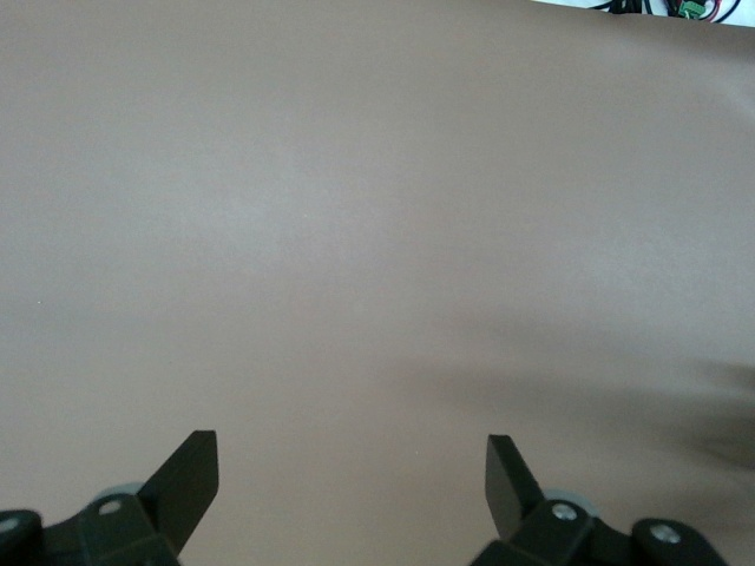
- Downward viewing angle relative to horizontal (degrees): 87 deg
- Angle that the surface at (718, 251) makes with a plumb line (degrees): 90 deg
